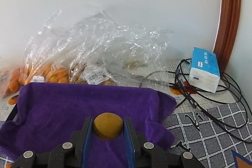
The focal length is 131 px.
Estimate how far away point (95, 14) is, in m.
0.318
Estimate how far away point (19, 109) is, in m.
0.274
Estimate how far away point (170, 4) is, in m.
0.292
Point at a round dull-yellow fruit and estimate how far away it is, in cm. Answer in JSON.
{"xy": [108, 125], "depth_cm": 10.8}
